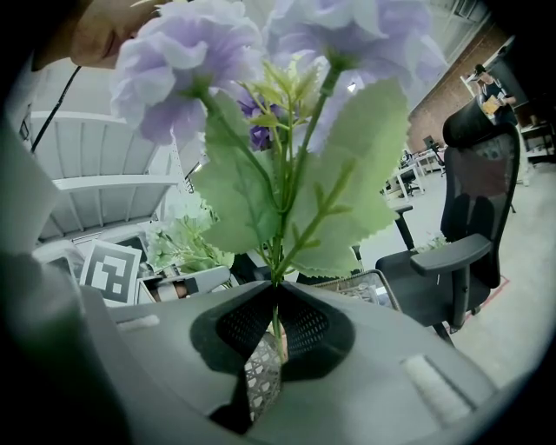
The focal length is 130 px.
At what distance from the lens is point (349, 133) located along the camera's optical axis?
0.208ft

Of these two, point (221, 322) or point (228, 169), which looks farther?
point (228, 169)

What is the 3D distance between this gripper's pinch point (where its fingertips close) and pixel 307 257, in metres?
0.040

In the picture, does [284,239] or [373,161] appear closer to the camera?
[373,161]

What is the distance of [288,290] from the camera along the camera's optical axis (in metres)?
0.092

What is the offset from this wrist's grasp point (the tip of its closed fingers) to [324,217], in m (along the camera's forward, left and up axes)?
(-0.020, -0.038, 0.055)

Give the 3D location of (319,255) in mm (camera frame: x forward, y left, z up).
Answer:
(95, -31, -26)

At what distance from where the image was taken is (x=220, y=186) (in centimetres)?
8.8

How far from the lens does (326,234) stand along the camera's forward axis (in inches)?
3.51

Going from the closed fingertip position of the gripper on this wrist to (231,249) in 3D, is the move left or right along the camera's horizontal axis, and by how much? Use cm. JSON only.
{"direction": "left", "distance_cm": 3.0}

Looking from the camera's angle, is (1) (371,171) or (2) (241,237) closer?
(1) (371,171)

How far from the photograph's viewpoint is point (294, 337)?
8.3 cm

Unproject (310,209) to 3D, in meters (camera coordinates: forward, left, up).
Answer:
(0.088, -0.022, 0.007)

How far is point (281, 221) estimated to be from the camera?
9.9 cm

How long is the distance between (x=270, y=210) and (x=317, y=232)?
0.038m

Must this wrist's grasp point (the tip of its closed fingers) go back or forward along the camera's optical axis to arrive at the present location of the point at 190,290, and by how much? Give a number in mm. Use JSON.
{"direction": "forward", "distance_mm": 32}

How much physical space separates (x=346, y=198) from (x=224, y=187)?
84 millimetres

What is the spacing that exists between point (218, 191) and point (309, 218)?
0.223 ft

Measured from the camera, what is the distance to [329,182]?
0.078m

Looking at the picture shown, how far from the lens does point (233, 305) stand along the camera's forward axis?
0.068 metres

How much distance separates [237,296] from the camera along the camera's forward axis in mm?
78

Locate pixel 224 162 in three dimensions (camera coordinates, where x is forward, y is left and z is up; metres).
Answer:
(0.084, 0.037, 0.041)

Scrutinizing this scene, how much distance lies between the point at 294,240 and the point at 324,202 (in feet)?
0.115

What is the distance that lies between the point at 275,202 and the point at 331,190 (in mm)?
40
